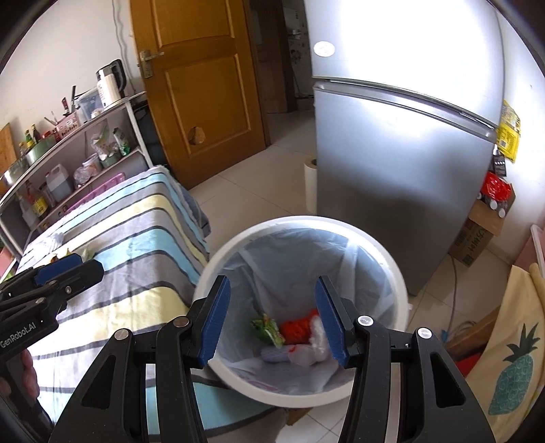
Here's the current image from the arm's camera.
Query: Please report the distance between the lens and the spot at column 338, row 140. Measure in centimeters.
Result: About 51.0 cm.
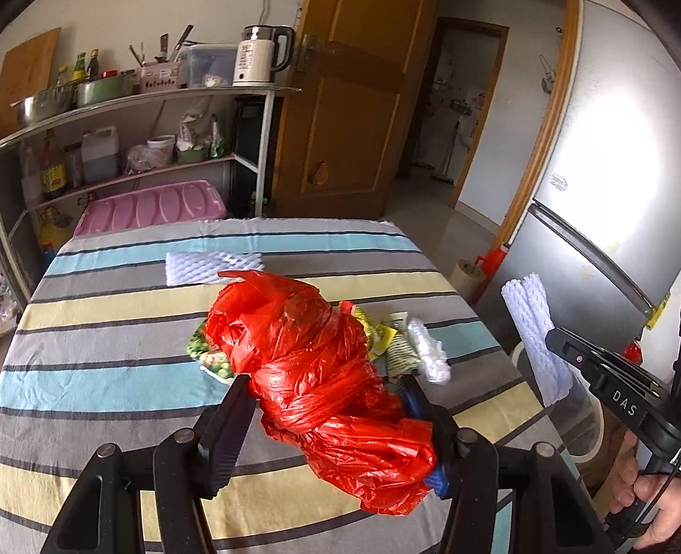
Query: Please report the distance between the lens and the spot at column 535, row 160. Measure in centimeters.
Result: About 96.4 cm.
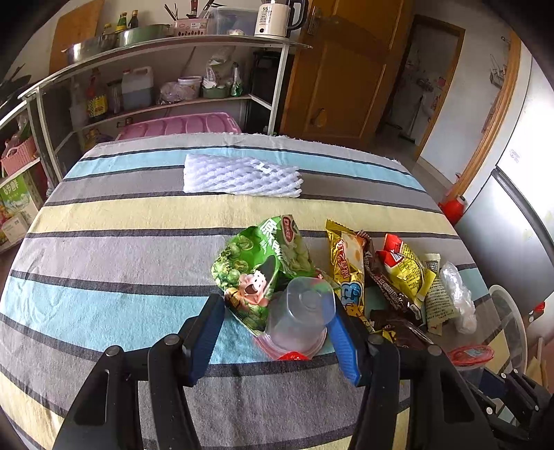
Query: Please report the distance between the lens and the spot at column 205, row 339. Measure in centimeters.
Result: About 8.3 cm.
